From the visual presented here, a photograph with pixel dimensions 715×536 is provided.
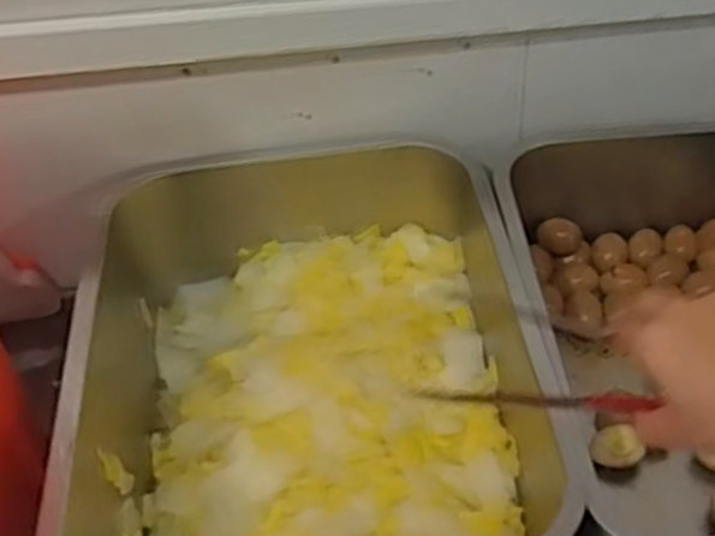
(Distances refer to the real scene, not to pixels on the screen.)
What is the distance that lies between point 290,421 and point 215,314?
0.183 m

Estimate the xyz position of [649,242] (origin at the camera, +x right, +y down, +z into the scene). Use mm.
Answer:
(315, -26, 874)

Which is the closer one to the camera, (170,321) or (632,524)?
(632,524)

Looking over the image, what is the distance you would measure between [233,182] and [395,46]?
0.751 feet

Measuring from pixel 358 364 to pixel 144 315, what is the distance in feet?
0.641

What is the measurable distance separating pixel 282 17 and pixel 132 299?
0.905 feet

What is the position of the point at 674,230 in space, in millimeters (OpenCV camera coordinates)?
(345, -39, 874)

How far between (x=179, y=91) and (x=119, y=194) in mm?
102

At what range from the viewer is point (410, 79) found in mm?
790

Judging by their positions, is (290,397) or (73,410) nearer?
(73,410)

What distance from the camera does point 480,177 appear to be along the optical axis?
2.519 ft

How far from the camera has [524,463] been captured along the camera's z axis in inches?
26.71

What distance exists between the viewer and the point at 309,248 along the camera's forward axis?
0.871 metres

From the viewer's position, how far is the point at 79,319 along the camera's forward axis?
701mm

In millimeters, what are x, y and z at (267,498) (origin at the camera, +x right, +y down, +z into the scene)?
(-65, 178, 711)

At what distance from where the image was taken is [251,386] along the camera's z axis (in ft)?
2.536

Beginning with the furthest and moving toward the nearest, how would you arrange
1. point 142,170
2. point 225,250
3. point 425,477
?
point 225,250
point 142,170
point 425,477

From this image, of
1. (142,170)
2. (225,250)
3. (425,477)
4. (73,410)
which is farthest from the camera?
(225,250)

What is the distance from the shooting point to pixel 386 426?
0.736 m

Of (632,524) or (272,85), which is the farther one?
(272,85)

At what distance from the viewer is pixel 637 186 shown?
0.896 metres

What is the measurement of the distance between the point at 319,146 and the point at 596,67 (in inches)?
11.70

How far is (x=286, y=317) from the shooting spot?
818 millimetres
